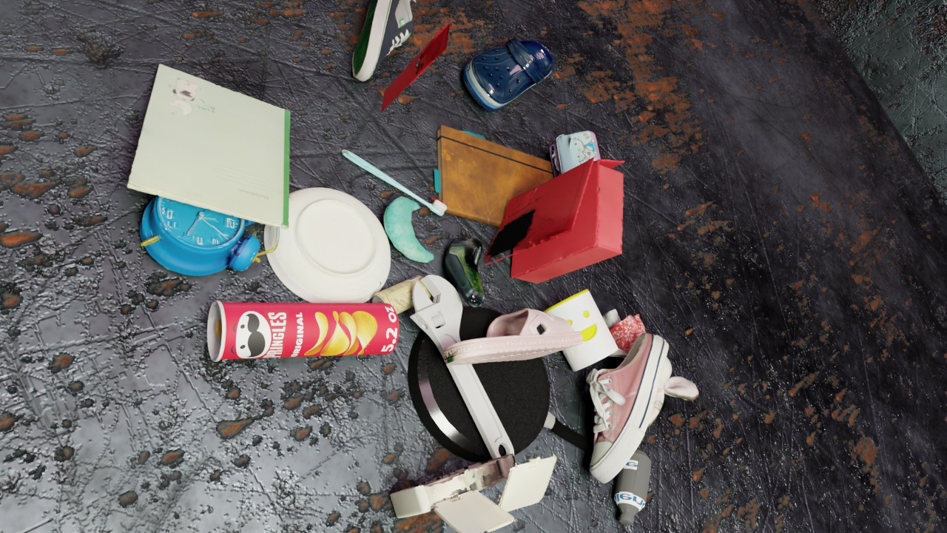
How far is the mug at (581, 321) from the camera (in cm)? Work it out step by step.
Opposite edges: (568, 297), (596, 363)
Physical size across the line of sight ≈ 11.3 cm
Apparent size = sqrt((596 - 568)^2 + (363 - 297)^2) = 72 px
Focal length ≈ 680 px
Distance = focal length * physical size / apparent size = 680 * 11.3 / 72 = 106.7 cm
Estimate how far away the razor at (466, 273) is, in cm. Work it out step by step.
Opposite edges: (469, 238), (471, 305)
Physical size across the line of sight ≈ 9.7 cm
Apparent size = sqrt((471 - 469)^2 + (305 - 238)^2) = 67 px
Distance = focal length * physical size / apparent size = 680 * 9.7 / 67 = 98.4 cm
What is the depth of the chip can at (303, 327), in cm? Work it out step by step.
Opposite edges: (206, 331), (399, 331)
Physical size across the line of sight ≈ 23.7 cm
Apparent size = 399 - 206 = 193 px
Distance = focal length * physical size / apparent size = 680 * 23.7 / 193 = 83.5 cm
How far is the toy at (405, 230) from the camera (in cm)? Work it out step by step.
Opposite edges: (401, 196), (420, 262)
Physical size across the line of sight ≈ 10.2 cm
Apparent size = sqrt((420 - 401)^2 + (262 - 196)^2) = 69 px
Distance = focal length * physical size / apparent size = 680 * 10.2 / 69 = 100.5 cm
